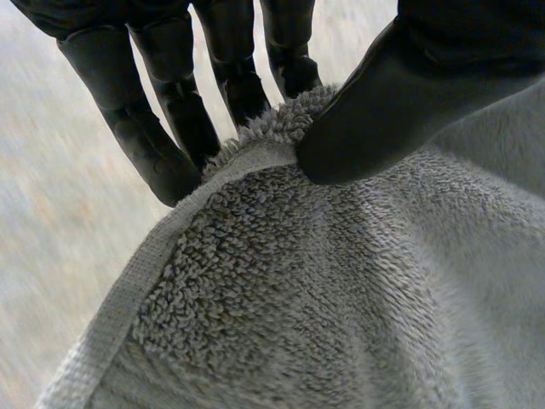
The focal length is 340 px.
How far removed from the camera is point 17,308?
56.0 cm

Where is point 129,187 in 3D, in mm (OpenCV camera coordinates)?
(-274, -39, 638)

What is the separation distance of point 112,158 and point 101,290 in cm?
24.6

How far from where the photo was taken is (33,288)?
1.869ft

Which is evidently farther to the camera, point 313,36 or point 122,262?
point 313,36

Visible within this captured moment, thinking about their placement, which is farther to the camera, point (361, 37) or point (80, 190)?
point (361, 37)

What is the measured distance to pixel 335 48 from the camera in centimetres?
82.8

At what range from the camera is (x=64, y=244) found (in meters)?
0.591

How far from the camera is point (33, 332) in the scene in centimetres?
56.4

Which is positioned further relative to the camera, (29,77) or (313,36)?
(313,36)

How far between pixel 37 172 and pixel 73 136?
0.089 meters

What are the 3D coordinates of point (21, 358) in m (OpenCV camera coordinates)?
(-0.422, 0.253, 0.556)

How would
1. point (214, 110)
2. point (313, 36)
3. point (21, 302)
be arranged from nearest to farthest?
1. point (21, 302)
2. point (214, 110)
3. point (313, 36)

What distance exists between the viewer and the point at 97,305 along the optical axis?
601 millimetres

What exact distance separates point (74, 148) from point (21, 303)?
28.3 centimetres

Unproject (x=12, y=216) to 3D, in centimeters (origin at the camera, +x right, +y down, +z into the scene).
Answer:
(-44.9, 1.5, 56.9)

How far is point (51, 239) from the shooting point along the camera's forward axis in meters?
0.585

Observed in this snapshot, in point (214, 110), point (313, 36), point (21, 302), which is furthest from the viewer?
point (313, 36)

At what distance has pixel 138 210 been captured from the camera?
2.097 feet

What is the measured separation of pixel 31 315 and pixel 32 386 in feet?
0.382

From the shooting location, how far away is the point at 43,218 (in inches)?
22.98

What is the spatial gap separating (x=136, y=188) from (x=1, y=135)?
0.776 feet
